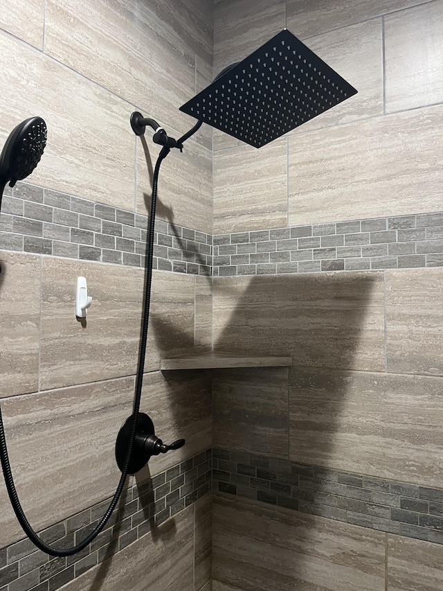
End to end, the corner shower shelf spans about 1.0 ft.
The object referred to as the square rain shower head located at [270, 91] is roughly 1.0 ft long.
The straight-line distance between the square rain shower head located at [270, 91] and the corner shower shelf located at [225, 361] is 2.0 ft.
